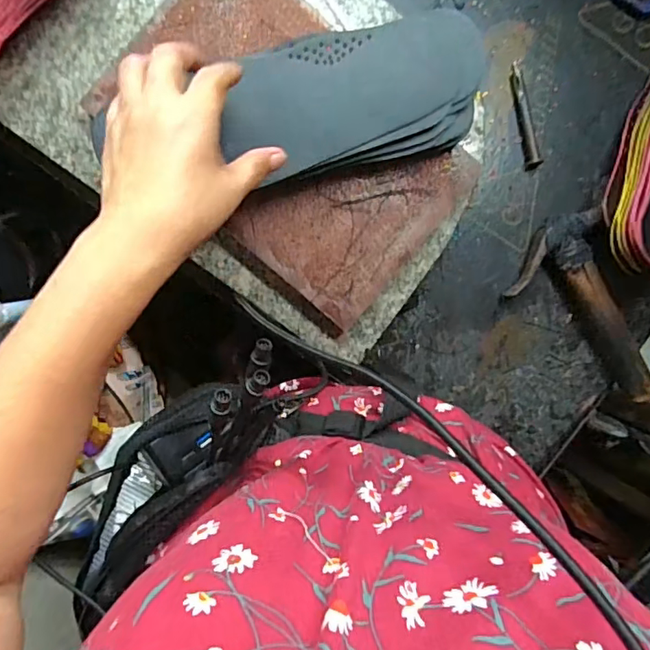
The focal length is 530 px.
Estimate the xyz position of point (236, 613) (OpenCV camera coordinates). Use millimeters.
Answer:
(-37, 120, 217)

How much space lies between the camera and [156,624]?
0.22m

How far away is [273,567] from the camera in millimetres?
244

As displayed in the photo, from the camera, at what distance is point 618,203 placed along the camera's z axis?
45.7cm

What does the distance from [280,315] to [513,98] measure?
0.937ft

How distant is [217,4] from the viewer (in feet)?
1.38

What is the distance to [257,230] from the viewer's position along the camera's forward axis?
17.14 inches

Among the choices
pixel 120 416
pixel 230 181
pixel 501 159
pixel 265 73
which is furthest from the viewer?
pixel 120 416

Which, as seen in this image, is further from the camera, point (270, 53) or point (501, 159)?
point (501, 159)

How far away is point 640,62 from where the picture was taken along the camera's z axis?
1.616ft

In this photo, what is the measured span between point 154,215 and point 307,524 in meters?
0.18

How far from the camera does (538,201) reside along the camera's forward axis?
0.49 m

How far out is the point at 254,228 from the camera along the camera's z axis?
0.43 metres

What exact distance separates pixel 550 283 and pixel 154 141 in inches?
14.63

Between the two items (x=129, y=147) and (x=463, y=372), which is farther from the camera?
(x=463, y=372)

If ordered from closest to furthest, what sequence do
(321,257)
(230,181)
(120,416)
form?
(230,181)
(321,257)
(120,416)

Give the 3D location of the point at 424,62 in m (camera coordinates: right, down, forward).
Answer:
(0.074, -0.195, 0.397)

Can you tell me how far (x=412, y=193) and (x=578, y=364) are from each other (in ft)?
0.75

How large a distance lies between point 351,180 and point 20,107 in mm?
280

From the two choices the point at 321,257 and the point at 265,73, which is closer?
the point at 265,73

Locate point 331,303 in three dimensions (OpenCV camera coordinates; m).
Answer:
(0.006, -0.018, 0.445)

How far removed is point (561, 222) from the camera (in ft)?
1.56

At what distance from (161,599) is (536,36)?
52.5cm
